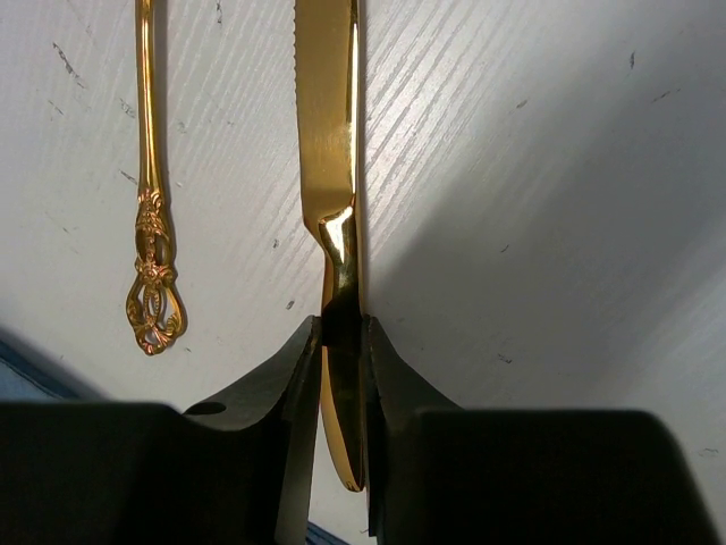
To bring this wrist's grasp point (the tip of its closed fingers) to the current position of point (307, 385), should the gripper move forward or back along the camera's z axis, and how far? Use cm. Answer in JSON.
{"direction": "back", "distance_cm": 5.3}

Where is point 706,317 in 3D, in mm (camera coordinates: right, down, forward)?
(94, 10, 120)

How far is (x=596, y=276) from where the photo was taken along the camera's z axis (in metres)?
0.124

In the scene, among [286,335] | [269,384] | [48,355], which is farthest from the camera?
[48,355]

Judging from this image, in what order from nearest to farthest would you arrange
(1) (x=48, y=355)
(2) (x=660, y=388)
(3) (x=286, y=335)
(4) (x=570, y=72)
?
(4) (x=570, y=72) < (2) (x=660, y=388) < (3) (x=286, y=335) < (1) (x=48, y=355)

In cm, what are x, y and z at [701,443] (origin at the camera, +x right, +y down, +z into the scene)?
(10.2, 4.9, 13.2)

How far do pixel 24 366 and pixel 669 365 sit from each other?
0.812ft

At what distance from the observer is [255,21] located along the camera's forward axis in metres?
0.125

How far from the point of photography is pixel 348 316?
0.143 metres

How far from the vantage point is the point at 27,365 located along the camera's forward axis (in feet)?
0.639

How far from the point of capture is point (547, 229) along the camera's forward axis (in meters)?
0.123

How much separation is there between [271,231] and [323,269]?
0.070 ft

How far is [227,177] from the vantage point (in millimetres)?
143

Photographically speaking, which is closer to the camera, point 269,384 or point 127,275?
point 269,384

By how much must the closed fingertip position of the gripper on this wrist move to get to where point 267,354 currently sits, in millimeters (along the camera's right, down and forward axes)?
(-29, 11, 14)

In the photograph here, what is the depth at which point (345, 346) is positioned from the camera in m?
0.146

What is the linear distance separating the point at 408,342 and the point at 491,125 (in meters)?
0.070

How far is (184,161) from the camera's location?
0.476ft

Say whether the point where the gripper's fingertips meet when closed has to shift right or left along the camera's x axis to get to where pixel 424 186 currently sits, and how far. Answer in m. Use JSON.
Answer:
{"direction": "right", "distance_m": 0.024}

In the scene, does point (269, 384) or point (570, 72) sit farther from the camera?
point (570, 72)

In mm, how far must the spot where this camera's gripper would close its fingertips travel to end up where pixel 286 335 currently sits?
23

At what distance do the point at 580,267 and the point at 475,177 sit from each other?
0.039m

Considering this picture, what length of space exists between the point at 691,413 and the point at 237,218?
15.2cm

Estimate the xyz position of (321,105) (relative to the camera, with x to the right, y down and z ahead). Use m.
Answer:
(-0.012, -0.049, 0.123)

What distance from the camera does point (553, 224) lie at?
0.122 meters

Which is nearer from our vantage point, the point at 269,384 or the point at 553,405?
the point at 269,384

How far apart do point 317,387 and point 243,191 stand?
69 millimetres
